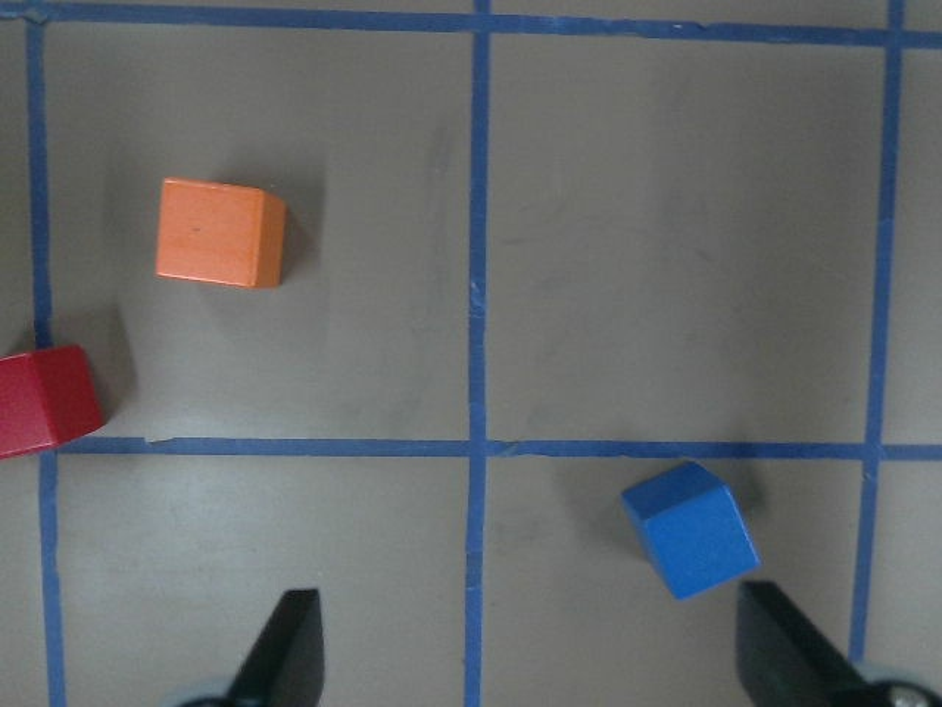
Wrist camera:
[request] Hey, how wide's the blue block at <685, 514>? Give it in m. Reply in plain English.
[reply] The estimated width of the blue block at <685, 514> is 0.053 m.
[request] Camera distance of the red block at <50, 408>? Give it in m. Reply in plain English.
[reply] The red block at <50, 408> is at a depth of 0.346 m.
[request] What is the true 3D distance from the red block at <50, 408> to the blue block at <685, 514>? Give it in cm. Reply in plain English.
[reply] Straight-line distance, the red block at <50, 408> to the blue block at <685, 514>: 33.0 cm.
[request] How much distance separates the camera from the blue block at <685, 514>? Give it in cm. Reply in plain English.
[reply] The blue block at <685, 514> lies at roughly 35.8 cm from the camera.
